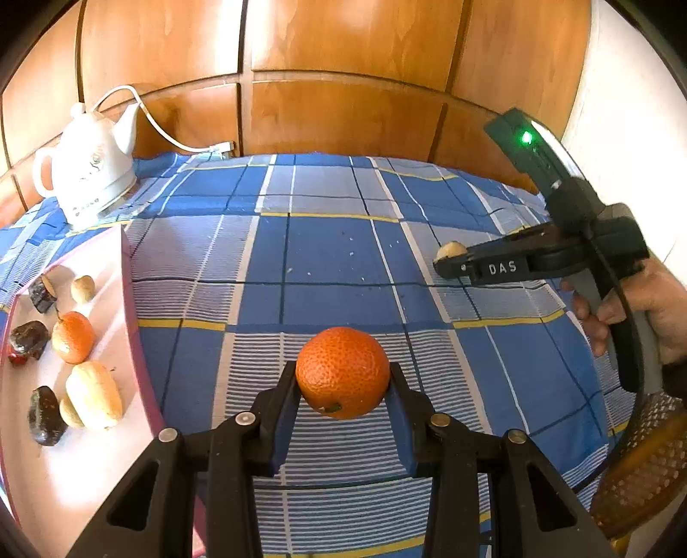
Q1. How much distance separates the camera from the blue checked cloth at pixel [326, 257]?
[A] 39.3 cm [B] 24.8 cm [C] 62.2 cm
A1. [B]

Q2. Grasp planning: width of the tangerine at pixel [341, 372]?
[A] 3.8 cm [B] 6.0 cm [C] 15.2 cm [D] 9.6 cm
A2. [A]

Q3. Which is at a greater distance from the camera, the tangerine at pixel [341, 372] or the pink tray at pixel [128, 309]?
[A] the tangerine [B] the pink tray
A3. [B]

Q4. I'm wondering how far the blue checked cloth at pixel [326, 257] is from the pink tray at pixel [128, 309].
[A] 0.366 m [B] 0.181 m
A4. [B]

